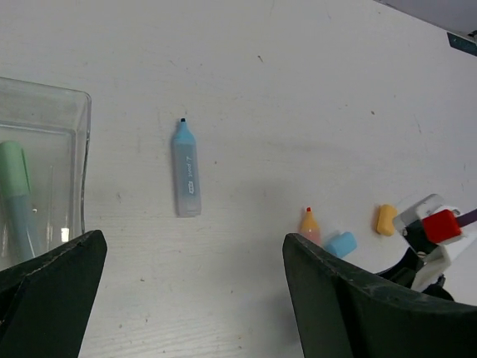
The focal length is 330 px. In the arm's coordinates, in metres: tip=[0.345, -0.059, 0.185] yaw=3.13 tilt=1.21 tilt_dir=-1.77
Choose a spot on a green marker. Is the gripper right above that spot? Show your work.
Green marker: pixel (9, 157)
Where the gripper would land: (117, 267)
Gap right in the image ≈ -0.096 m
Gap up in the image ≈ 0.079 m
Image right, in the arm's axes = (cos(yaw), sin(yaw)) = (cos(3.13), sin(3.13)) = (-1.000, 0.012)
Image up, in the arm's axes = (-sin(yaw), cos(yaw)) = (-0.012, -1.000)
Move = gap right × image right + gap up × image up = -0.096 × (-1.000, 0.012) + 0.079 × (-0.012, -1.000) = (0.095, -0.080) m
New position = tip + move = (0.345, -0.059) + (0.095, -0.080) = (0.440, -0.139) m
Distance to move = √(0.095² + (-0.080)²) = 0.124 m
Lined up (within 0.02 m)? 0.124 ≥ 0.02, so no
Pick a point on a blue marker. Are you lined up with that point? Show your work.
Blue marker: pixel (183, 143)
Where the gripper would land: (117, 267)
Gap right in the image ≈ 0.052 m
Gap up in the image ≈ 0.125 m
Image right, in the arm's axes = (cos(yaw), sin(yaw)) = (cos(3.13), sin(3.13)) = (-1.000, 0.012)
Image up, in the arm's axes = (-sin(yaw), cos(yaw)) = (-0.012, -1.000)
Move = gap right × image right + gap up × image up = 0.052 × (-1.000, 0.012) + 0.125 × (-0.012, -1.000) = (-0.053, -0.124) m
New position = tip + move = (0.345, -0.059) + (-0.053, -0.124) = (0.292, -0.183) m
Distance to move = √((-0.053)² + (-0.124)²) = 0.135 m
Lined up (within 0.02 m)? 0.135 ≥ 0.02, so no
